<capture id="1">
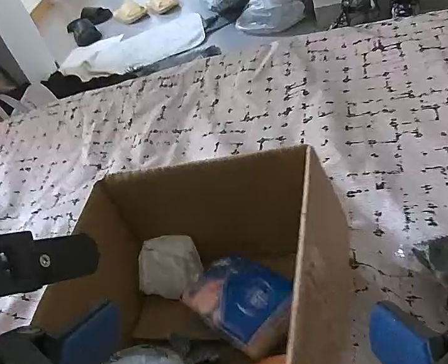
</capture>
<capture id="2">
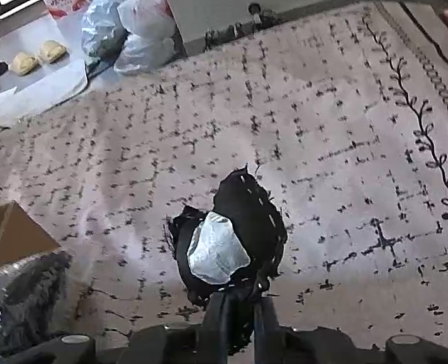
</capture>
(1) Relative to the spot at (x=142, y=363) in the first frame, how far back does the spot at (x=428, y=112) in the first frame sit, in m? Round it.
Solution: 0.17 m
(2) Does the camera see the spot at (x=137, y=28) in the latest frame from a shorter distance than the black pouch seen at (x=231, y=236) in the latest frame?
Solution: No
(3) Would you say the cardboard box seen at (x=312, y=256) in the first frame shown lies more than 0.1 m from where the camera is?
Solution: Yes
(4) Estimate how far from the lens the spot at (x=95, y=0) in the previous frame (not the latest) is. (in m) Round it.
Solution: 2.53 m
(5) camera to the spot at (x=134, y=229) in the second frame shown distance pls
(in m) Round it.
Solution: 0.42 m
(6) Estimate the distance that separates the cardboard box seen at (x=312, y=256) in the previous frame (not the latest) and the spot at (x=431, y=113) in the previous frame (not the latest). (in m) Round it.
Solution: 0.25 m
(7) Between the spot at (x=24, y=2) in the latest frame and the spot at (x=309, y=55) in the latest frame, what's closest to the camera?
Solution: The spot at (x=309, y=55) in the latest frame
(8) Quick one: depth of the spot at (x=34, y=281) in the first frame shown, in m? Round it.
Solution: 0.15 m
